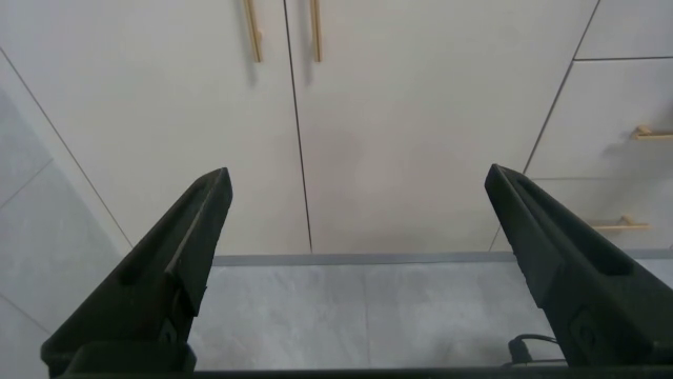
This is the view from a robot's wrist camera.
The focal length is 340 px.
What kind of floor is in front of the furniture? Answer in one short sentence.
The floor is covered with tiles.

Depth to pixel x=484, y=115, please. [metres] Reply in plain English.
The image puts pixel x=484, y=115 at a depth of 0.548 m.

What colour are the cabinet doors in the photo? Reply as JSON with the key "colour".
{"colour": "white"}

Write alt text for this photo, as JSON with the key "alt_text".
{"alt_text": "View between two dark gripper fingers towards a cabinet with slim handles and a tiled floor."}

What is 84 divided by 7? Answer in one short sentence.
84 divided by 7 is 12.

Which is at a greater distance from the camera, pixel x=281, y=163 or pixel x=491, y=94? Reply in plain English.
Looking at pixel x=281, y=163 and pixel x=491, y=94, the one further back is pixel x=281, y=163.

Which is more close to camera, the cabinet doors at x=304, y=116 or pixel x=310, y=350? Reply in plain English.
Of the cabinet doors at x=304, y=116 and pixel x=310, y=350, the camera is closer to the cabinet doors at x=304, y=116.

